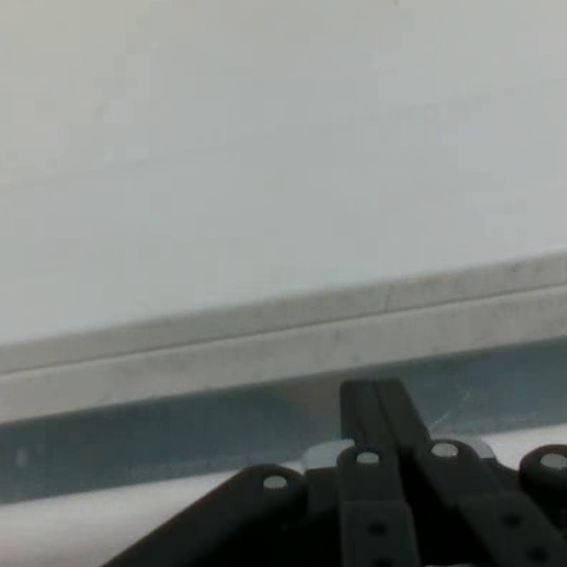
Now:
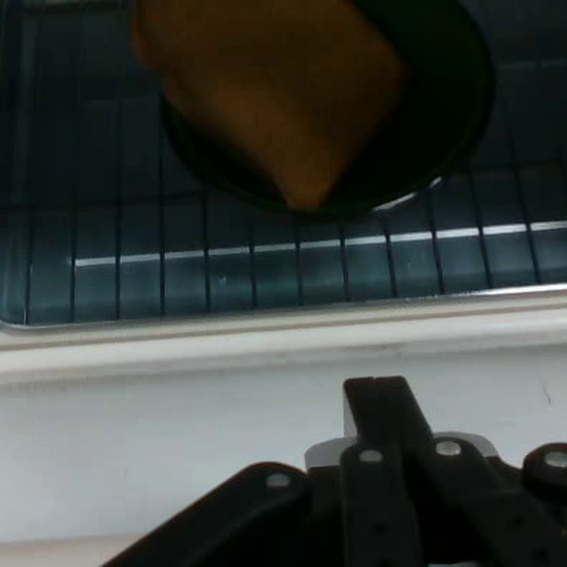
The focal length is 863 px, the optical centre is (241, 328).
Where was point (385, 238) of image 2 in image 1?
hidden
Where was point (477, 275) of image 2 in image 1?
hidden
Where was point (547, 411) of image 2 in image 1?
out of view
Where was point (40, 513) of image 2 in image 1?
out of view
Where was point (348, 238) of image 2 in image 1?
hidden
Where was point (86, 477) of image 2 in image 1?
out of view
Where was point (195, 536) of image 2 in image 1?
on the gripper
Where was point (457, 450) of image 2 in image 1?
on the gripper
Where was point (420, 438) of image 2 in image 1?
on the gripper
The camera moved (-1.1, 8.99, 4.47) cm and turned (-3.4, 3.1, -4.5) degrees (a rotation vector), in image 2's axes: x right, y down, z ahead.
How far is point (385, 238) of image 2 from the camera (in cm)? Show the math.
Same point in image 1: hidden, so can't triangulate
Depth ≈ 45.0 cm
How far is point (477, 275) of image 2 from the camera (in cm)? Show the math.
Same point in image 1: hidden, so can't triangulate
Depth ≈ 43.6 cm
